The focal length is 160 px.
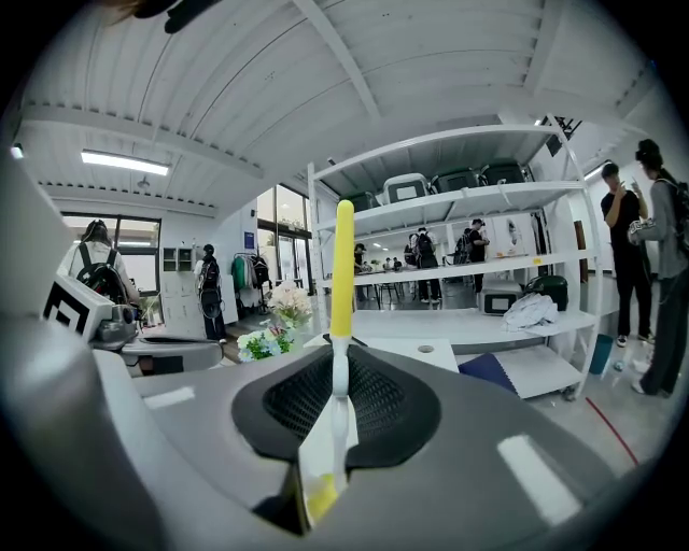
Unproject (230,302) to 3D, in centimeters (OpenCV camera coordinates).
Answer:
(-224.3, 60.2, 284.8)

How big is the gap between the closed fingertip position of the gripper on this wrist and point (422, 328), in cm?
109.9

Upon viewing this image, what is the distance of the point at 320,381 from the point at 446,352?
1.854 ft

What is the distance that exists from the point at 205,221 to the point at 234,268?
131.3 cm

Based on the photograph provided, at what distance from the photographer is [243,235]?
385.1 cm

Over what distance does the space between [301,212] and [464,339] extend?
684.8 cm

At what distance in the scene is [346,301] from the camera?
94 mm

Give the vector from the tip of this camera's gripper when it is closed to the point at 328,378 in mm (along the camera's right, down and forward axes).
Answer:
(-2, 16, -11)

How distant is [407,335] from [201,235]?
13.933 ft

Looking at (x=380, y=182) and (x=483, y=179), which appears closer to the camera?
(x=483, y=179)

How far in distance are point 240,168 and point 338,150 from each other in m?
1.471

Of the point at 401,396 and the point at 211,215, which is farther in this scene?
the point at 211,215

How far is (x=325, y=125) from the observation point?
1611 millimetres

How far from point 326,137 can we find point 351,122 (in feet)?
1.232

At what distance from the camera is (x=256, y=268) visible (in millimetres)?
3627

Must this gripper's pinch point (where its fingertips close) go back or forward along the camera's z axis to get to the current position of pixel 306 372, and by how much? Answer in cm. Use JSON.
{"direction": "back", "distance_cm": 3.0}

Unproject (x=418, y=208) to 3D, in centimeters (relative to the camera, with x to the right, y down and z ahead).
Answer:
(48.7, -42.1, 96.4)

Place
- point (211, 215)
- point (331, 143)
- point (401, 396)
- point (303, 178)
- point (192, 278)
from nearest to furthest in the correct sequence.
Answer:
point (401, 396) < point (331, 143) < point (192, 278) < point (211, 215) < point (303, 178)

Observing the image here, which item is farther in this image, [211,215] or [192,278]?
[211,215]

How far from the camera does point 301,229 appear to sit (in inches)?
249.17

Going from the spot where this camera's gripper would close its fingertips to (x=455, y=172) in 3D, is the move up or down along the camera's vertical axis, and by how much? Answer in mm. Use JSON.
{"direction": "up", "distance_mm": 702}

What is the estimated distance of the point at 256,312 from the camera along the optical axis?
3669 millimetres

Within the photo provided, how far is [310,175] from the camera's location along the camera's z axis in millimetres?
1201

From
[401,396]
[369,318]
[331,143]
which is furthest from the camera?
[331,143]

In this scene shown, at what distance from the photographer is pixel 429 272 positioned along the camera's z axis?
33.69 inches

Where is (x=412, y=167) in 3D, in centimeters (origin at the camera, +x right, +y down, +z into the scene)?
(56.9, -86.5, 113.7)

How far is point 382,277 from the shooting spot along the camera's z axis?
980 millimetres
